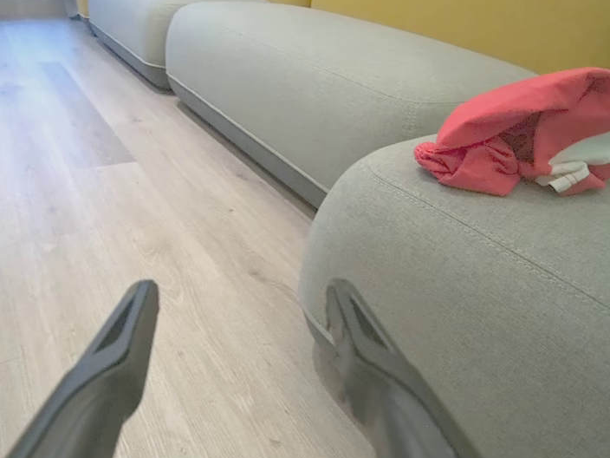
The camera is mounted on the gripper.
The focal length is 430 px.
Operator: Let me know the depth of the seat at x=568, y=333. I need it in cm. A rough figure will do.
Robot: 34
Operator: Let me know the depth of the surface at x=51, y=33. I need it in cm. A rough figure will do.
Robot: 239
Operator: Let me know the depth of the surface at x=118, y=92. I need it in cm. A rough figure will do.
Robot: 165
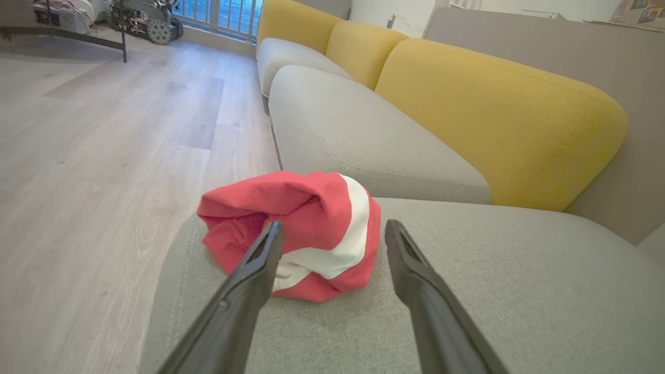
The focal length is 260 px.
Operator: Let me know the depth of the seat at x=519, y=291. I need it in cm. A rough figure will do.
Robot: 34
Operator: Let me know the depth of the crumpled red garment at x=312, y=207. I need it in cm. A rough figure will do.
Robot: 21
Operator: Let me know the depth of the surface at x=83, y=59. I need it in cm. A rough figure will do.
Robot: 157
